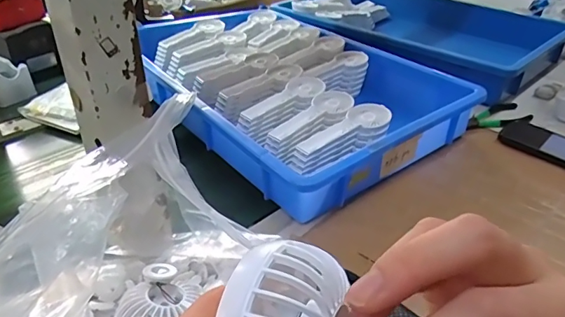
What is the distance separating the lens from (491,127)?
74.7 centimetres

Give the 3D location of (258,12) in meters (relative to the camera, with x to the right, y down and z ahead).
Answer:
(-0.050, -0.302, 0.967)

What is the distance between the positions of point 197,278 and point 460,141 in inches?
19.45

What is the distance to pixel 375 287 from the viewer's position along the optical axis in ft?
0.476

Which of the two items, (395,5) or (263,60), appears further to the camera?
(395,5)

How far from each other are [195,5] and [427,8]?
1.841ft

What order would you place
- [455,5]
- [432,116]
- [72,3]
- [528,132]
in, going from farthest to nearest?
1. [455,5]
2. [528,132]
3. [432,116]
4. [72,3]

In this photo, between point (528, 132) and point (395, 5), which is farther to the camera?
point (395, 5)

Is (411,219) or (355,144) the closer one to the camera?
(411,219)

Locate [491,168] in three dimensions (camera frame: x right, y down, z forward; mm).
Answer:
(293, 15, 652)

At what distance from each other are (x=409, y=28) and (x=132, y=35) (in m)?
1.010

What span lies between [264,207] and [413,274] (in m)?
0.438

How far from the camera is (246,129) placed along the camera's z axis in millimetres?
629

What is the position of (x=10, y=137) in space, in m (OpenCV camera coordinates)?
(-0.409, -0.032, 0.710)

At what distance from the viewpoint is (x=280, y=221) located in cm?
56.0

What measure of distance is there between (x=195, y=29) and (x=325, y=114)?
0.372 m

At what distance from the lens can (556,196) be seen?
0.606 m

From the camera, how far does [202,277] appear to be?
0.371 m

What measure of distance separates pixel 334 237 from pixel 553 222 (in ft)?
0.899

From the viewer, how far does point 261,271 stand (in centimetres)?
14.4

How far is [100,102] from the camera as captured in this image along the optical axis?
0.309 metres

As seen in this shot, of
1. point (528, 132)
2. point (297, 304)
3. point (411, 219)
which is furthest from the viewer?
point (528, 132)

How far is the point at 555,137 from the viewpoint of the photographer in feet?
2.320
